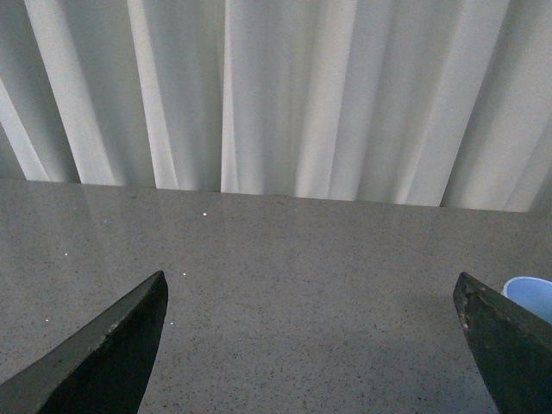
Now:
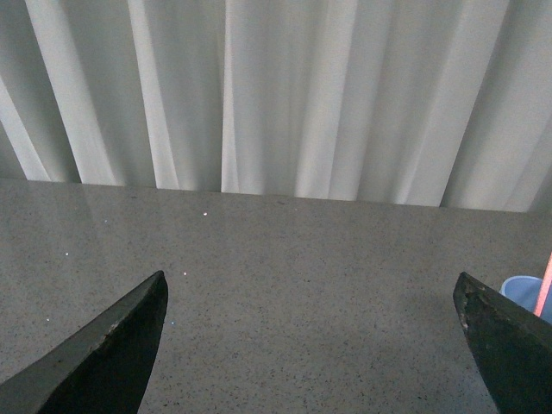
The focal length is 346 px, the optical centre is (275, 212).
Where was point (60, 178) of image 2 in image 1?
[60, 179]
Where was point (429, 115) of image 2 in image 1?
[429, 115]
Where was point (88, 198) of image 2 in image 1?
[87, 198]
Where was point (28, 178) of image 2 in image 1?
[28, 178]
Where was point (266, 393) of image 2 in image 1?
[265, 394]
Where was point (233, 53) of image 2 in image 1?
[232, 53]
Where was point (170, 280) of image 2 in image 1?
[169, 281]
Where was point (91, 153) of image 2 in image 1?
[91, 154]
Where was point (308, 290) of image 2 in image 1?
[308, 290]
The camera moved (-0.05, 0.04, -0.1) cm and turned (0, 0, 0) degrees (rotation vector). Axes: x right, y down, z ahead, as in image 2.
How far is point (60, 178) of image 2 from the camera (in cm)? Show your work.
In image 1: (60, 179)
Lens distortion: small
Corrected for the turn = (60, 179) rotated by (0, 0, 0) degrees = (60, 179)
Shift in y = 179 − 178 = 1 px, too small to triangulate
Depth ≈ 71.9 cm
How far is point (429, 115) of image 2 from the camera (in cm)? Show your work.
In image 1: (429, 115)
Lens distortion: small
Corrected for the turn = (429, 115) rotated by (0, 0, 0) degrees = (429, 115)
Shift in x = 429 − 429 = 0 px, too small to triangulate
Depth ≈ 56.0 cm
